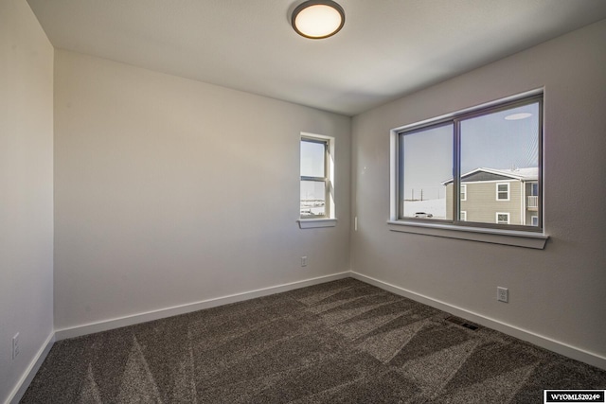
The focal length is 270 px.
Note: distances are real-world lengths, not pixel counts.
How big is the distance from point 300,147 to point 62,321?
3.04 meters

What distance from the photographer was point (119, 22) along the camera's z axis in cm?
197

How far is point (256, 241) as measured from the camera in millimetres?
3332

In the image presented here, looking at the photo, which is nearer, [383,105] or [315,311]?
[315,311]

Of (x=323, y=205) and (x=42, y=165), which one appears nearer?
(x=42, y=165)

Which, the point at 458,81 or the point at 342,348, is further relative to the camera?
the point at 458,81

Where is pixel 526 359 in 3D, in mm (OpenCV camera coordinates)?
(1693, 1188, 2049)

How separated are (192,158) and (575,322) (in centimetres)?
362

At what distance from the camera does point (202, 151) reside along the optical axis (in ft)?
9.68

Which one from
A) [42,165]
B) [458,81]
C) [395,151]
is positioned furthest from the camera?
[395,151]

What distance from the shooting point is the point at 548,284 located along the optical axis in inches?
86.2

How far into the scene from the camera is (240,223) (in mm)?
3219

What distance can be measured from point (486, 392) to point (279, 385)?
131cm

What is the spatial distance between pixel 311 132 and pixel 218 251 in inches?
78.7

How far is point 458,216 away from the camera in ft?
9.64

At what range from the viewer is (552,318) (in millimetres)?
2168

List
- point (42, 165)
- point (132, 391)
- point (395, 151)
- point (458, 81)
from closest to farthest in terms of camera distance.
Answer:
1. point (132, 391)
2. point (42, 165)
3. point (458, 81)
4. point (395, 151)

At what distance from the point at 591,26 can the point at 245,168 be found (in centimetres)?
318

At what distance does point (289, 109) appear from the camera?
140 inches

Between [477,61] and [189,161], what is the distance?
2952 millimetres

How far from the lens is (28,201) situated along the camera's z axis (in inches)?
72.1

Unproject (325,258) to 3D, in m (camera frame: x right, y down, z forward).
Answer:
(0.32, 0.82, 3.93)

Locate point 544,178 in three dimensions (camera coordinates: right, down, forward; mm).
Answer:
(1986, -194, 2225)
